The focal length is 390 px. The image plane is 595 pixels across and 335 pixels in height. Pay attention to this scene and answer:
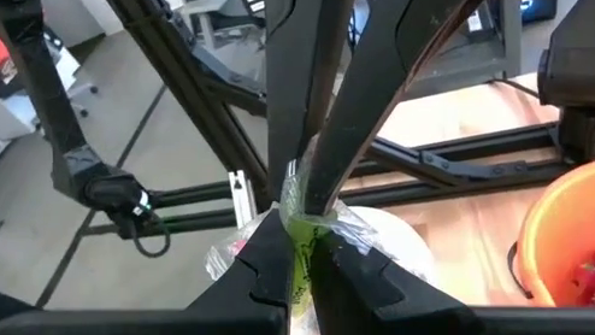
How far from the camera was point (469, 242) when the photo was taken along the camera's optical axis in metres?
0.419

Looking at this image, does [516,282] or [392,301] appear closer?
[392,301]

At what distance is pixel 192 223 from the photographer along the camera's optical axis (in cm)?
57.6

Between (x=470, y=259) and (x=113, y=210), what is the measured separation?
0.486 metres

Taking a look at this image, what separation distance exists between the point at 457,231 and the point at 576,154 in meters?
0.140

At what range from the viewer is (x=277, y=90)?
0.082 metres

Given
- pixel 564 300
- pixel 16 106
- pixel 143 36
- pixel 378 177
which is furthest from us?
pixel 16 106

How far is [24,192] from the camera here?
3027mm

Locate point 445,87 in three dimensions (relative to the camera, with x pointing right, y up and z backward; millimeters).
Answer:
(544, 297, -1486)

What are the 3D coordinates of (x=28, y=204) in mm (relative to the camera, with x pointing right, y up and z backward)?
(-2070, -283, -2876)

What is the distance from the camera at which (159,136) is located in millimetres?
2809

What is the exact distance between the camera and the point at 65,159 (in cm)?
53.6

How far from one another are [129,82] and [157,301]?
8.991ft

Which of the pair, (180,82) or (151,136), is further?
(151,136)

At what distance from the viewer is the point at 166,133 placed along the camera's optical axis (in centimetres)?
280.1

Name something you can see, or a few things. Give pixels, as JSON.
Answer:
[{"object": "white bowl", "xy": [395, 236]}]

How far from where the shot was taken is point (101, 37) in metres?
5.019

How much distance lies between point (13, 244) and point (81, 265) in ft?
2.856
